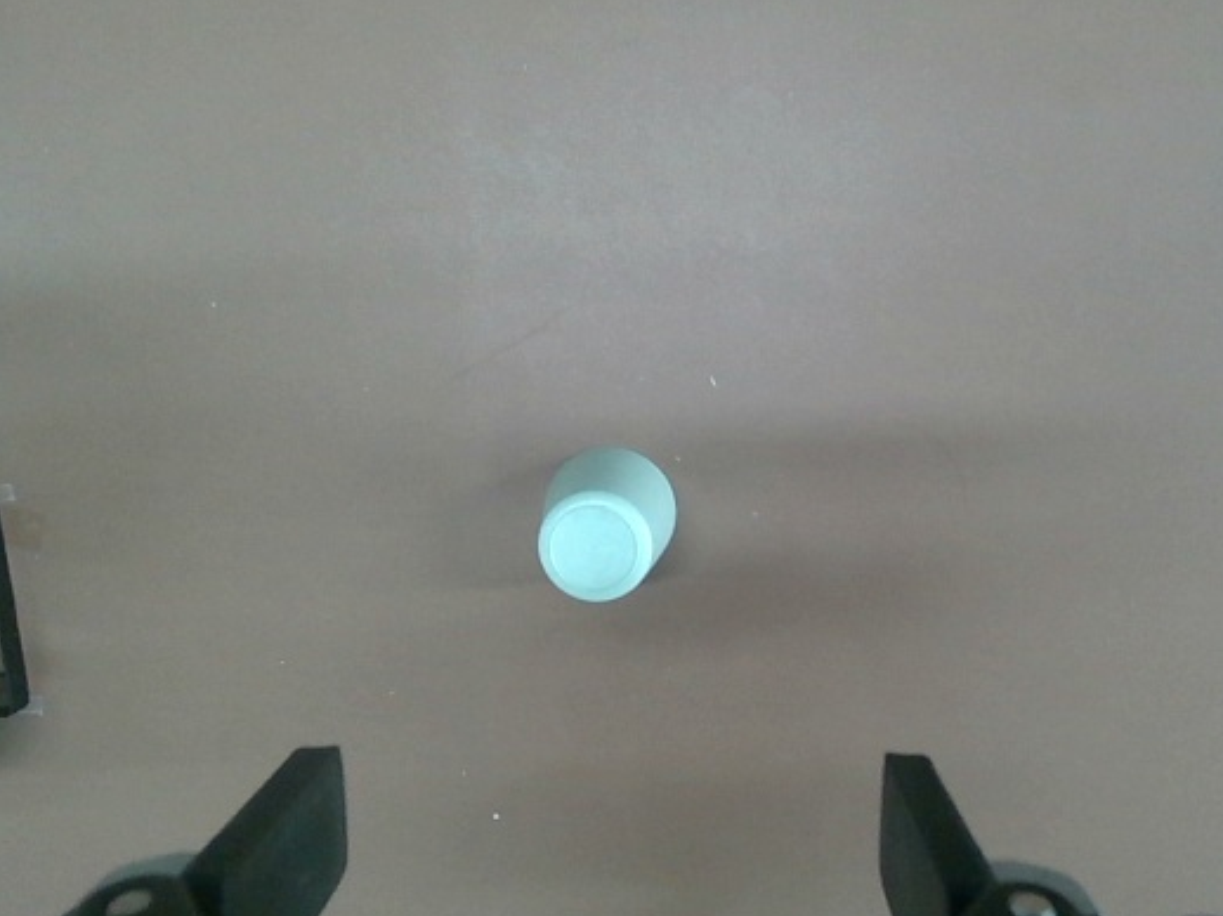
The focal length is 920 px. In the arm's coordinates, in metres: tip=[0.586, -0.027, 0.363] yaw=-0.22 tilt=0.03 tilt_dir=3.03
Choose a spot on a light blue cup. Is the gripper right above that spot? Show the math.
Light blue cup: pixel (612, 504)
Going straight down, the gripper lands at: (675, 471)
Offset right in the image ~ -0.028 m
Offset up in the image ~ -0.002 m
Image right, in the arm's axes = (cos(yaw), sin(yaw)) = (cos(-0.22), sin(-0.22)) = (0.976, -0.218)
Image up, in the arm's axes = (-sin(yaw), cos(yaw)) = (0.218, 0.976)
Move = offset right * image right + offset up * image up = -0.028 * (0.976, -0.218) + (-0.002) * (0.218, 0.976) = (-0.028, 0.004) m
New position = tip + move = (0.586, -0.027) + (-0.028, 0.004) = (0.558, -0.023) m
Distance to move = sqrt((-0.028)**2 + 0.004**2) = 0.028 m
Lined up (within 0.02 m)? 0.028 >= 0.02, so no
